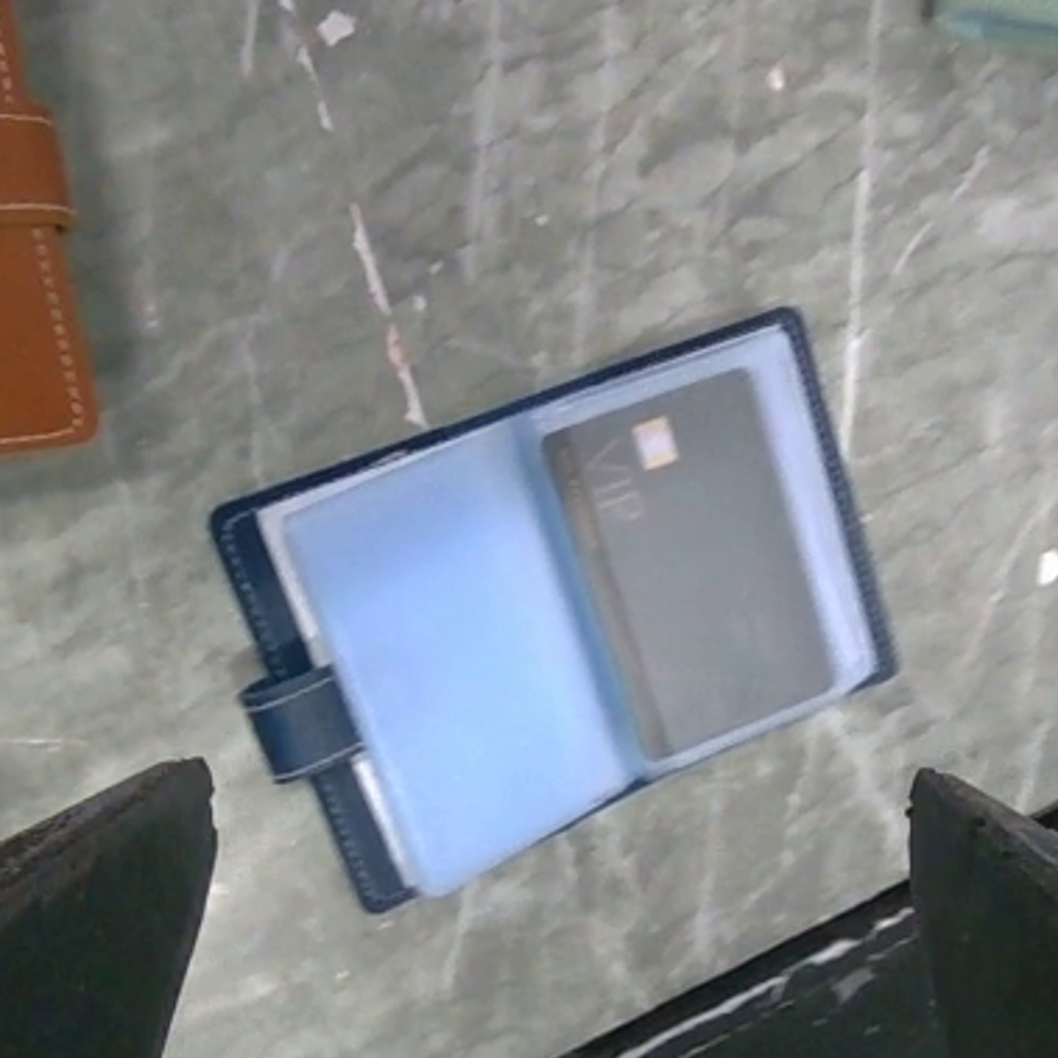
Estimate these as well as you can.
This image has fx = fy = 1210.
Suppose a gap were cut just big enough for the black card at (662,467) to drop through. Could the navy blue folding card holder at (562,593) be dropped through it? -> no
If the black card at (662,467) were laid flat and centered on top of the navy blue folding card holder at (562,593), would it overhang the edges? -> no
